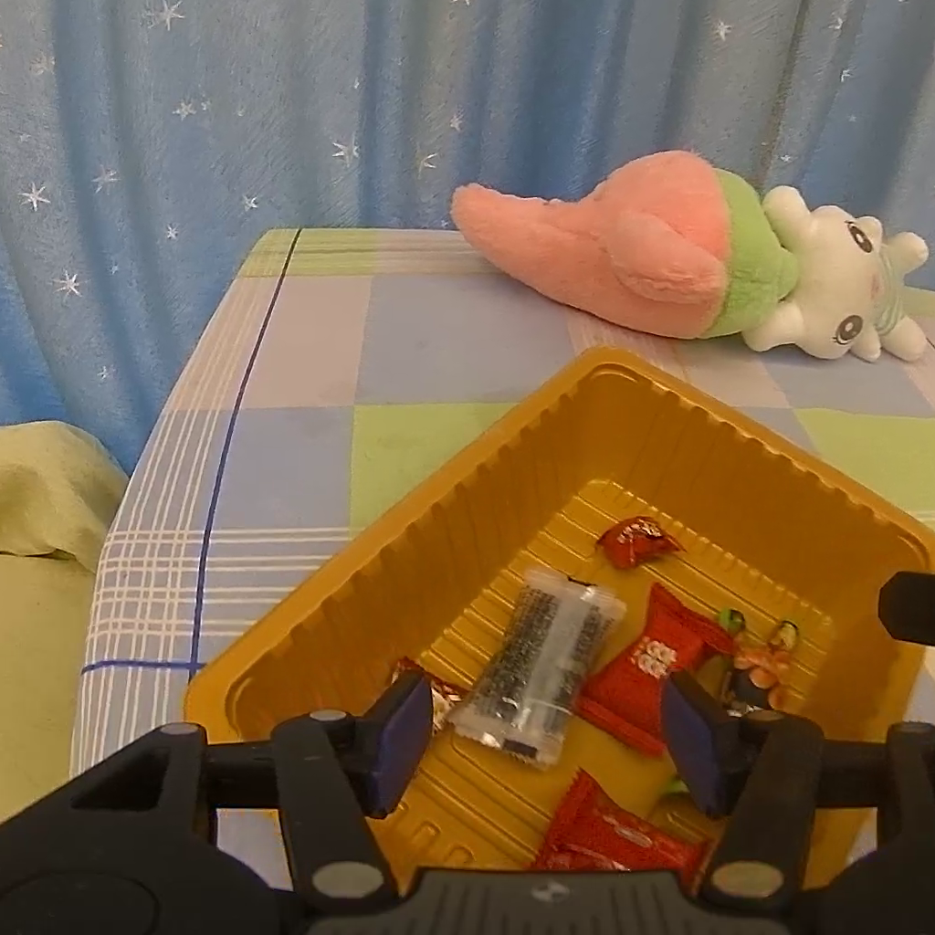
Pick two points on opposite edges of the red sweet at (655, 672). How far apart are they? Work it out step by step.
Real size ≈ 6.3 cm
Opposite edges: (612, 735), (696, 613)
Size in the image = √((696 − 612)² + (735 − 613)²) = 148 px
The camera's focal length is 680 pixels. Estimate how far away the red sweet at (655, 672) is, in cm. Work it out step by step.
Depth = focal length × real size ÷ size in the image = 680 × 6.3 ÷ 148 = 28.9 cm
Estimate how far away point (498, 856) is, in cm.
24.0
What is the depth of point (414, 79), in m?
0.513
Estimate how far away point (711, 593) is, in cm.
33.5
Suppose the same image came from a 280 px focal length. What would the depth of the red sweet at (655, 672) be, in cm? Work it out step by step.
Depth = focal length × real size ÷ size in the image = 280 × 6.3 ÷ 148 = 11.9 cm
